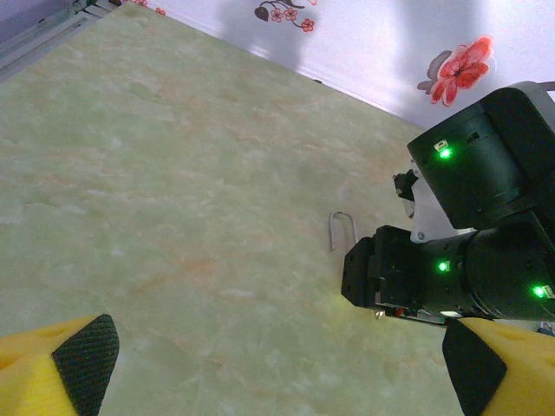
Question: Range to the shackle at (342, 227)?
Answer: 398 mm

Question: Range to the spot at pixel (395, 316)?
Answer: 265 mm

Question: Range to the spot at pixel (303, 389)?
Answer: 269 mm

